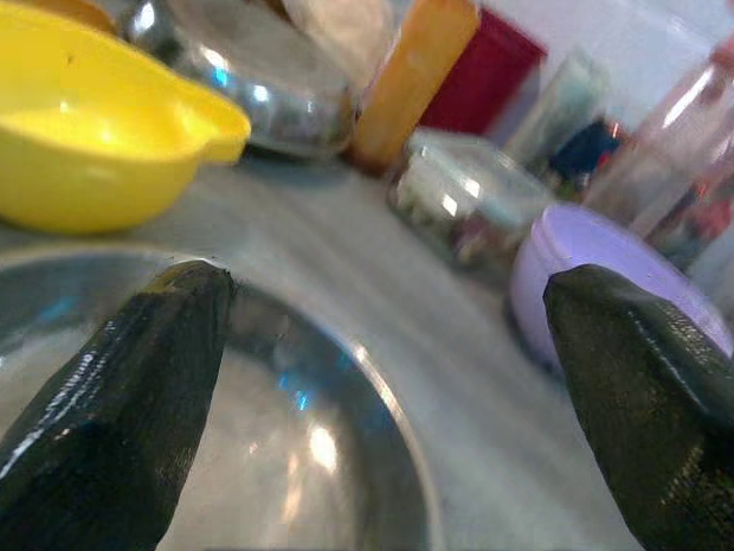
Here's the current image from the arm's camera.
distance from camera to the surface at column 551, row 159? 53.0 cm
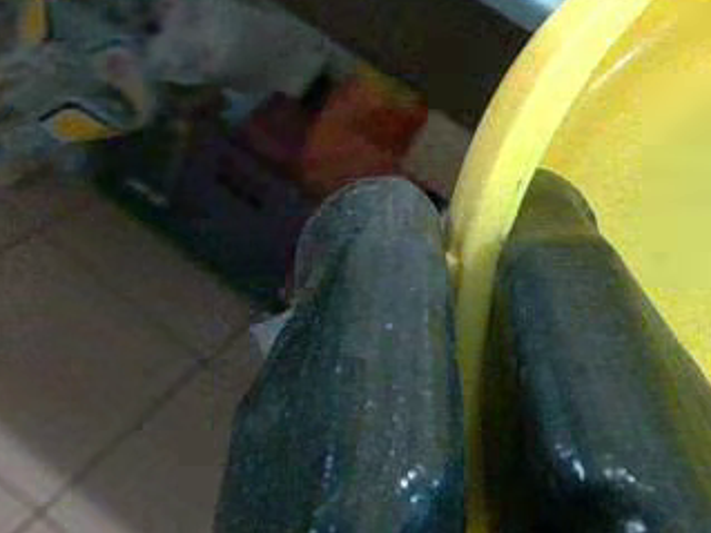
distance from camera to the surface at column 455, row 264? 8.0 cm
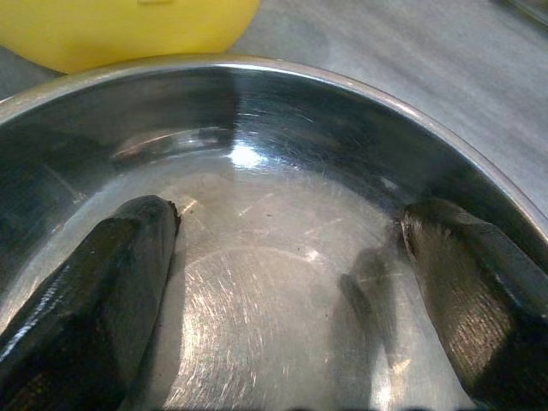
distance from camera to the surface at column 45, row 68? 10.9 cm
